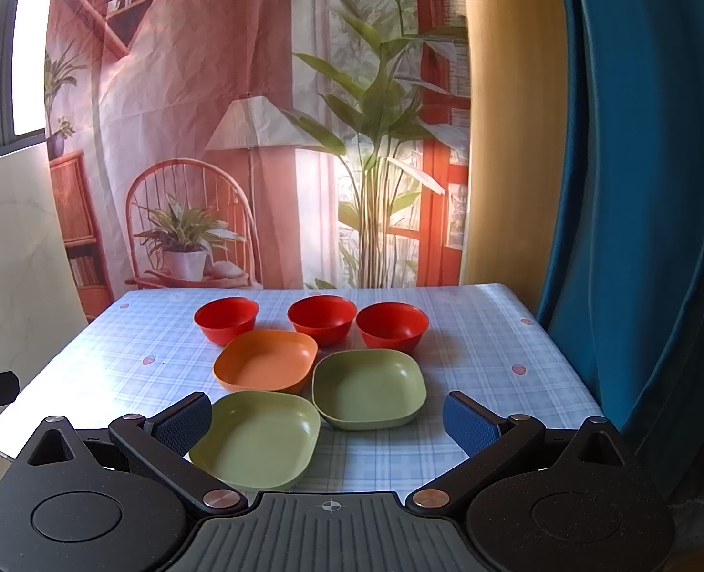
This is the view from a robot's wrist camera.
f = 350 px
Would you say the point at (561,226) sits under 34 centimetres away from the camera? no
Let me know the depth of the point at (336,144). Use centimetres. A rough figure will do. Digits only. 76
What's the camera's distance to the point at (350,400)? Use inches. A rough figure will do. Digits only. 19
